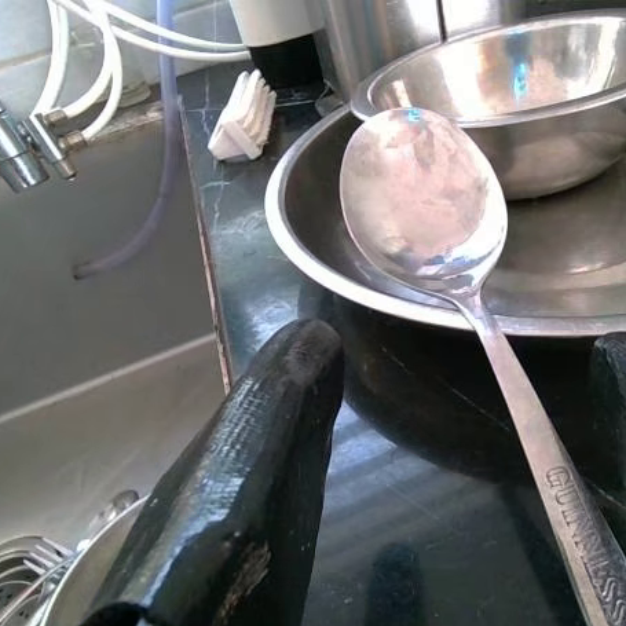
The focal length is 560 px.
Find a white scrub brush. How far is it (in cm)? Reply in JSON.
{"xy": [241, 131], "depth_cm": 29.2}
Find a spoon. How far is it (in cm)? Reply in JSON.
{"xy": [421, 193], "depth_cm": 14.6}
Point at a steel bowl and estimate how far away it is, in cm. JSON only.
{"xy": [531, 120], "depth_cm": 16.4}
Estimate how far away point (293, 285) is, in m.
0.20
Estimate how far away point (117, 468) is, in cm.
47.4
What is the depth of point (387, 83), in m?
0.23
